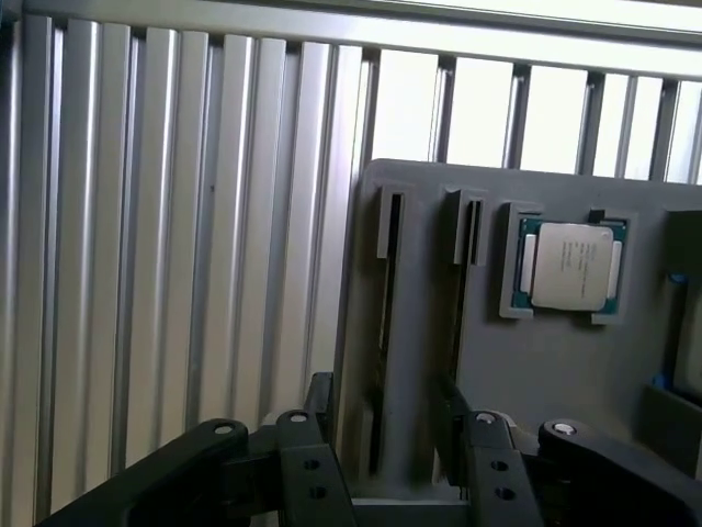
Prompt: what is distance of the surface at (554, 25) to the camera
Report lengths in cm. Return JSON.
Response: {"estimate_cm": 22.6}

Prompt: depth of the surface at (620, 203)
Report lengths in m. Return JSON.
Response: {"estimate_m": 0.224}

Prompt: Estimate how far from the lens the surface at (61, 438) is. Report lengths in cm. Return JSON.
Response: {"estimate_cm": 23.8}

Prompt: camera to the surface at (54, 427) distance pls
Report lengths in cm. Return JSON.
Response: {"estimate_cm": 23.7}

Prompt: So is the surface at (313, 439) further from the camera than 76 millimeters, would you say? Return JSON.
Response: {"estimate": true}

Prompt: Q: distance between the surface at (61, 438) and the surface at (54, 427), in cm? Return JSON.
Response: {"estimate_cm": 0.7}

